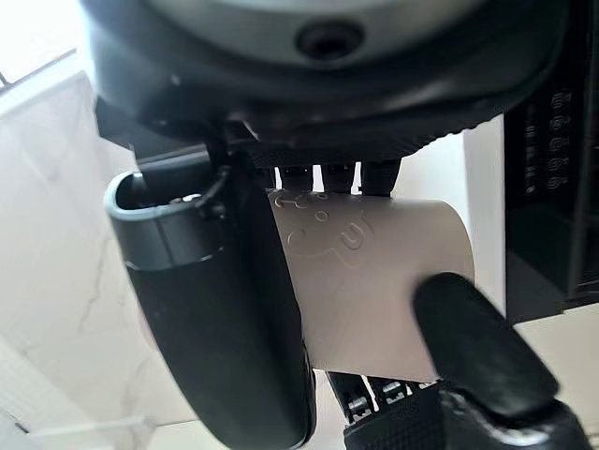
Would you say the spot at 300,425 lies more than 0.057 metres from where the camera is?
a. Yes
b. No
a
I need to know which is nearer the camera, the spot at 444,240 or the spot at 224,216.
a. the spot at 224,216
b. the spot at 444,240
a
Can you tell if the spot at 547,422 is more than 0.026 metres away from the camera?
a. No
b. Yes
b
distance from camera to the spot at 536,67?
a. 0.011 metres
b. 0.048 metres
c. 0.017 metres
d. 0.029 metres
b
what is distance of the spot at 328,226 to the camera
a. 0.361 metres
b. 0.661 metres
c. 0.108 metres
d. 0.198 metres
c
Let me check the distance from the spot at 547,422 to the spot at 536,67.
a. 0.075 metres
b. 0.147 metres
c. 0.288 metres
a
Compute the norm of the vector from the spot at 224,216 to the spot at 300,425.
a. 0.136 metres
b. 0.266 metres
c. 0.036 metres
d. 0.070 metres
d
